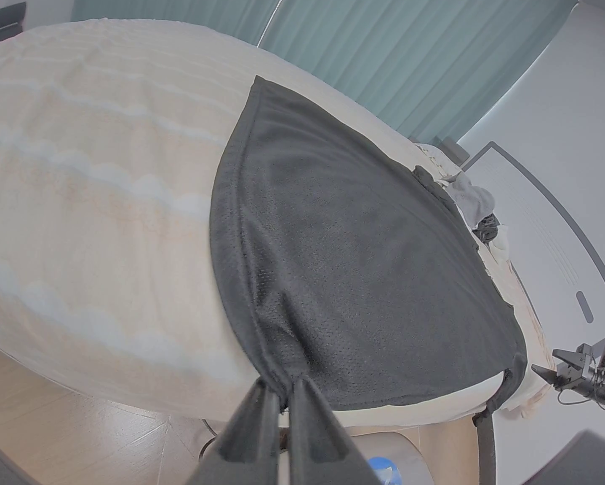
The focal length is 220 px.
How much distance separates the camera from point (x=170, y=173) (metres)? Approximately 0.116 metres
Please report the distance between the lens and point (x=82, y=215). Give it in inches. Approximately 2.9 inches
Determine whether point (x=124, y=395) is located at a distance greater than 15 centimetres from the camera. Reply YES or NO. NO
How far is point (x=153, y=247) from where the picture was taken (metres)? Approximately 0.087 metres
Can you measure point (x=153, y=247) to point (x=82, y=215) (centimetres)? Approximately 4.1 centimetres
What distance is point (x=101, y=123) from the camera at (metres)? Approximately 0.108 metres
